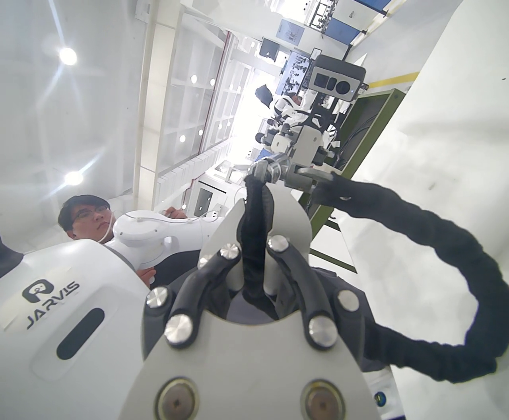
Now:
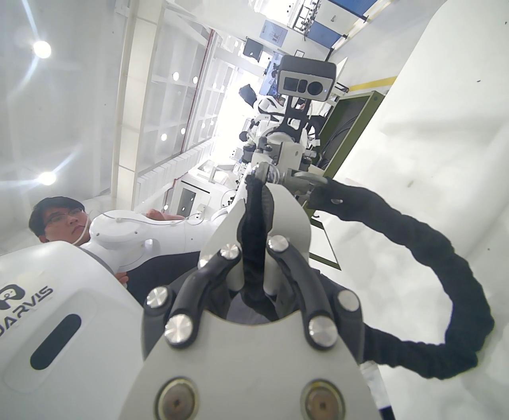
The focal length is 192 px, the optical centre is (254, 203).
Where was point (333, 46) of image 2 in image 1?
[352, 42]
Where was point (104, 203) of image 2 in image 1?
[126, 202]
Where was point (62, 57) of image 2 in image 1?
[87, 63]
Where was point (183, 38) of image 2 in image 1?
[200, 42]
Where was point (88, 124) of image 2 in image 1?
[112, 127]
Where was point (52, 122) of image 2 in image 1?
[79, 125]
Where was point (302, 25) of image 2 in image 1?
[319, 22]
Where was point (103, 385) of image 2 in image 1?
[122, 376]
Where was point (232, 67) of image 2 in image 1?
[249, 67]
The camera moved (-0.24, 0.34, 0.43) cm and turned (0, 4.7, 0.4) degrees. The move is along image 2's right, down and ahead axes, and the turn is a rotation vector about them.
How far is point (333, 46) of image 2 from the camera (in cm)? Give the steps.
Same point in image 1: (352, 42)
Lens distortion: too large to triangulate
Estimated depth ≈ 463.3 cm
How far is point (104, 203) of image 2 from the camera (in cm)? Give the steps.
Same point in image 1: (126, 202)
Lens distortion: too large to triangulate
Estimated depth ≈ 380.7 cm
